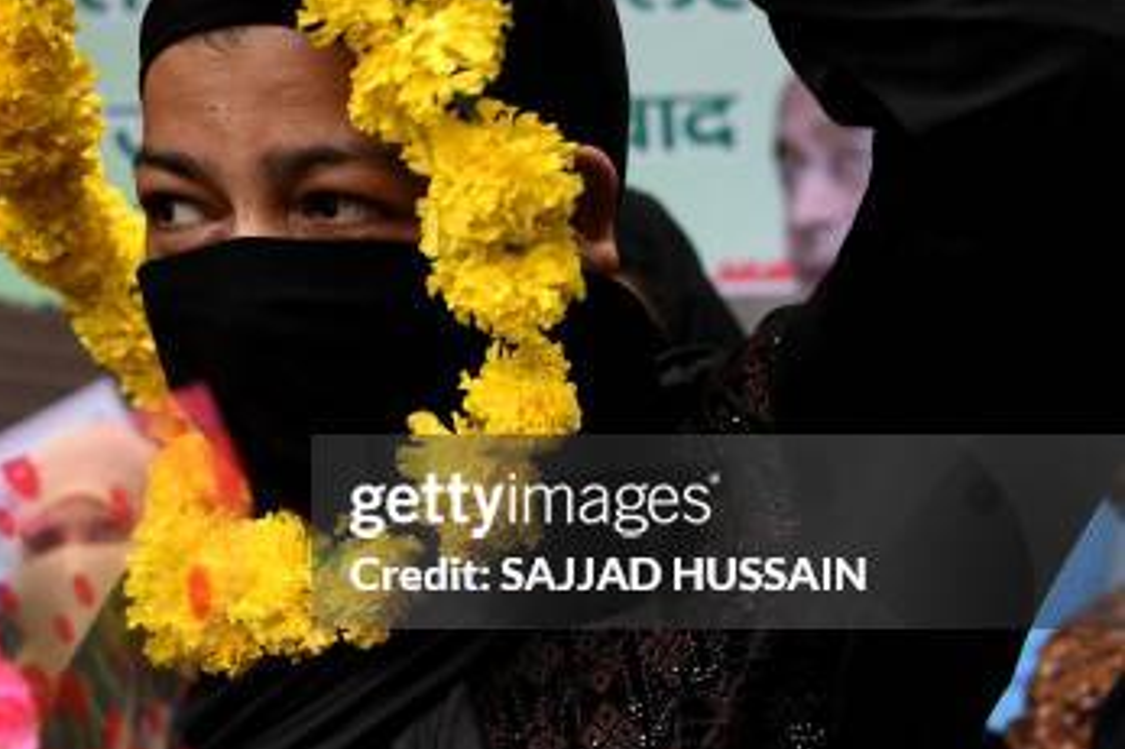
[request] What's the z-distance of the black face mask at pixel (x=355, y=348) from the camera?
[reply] 157cm.
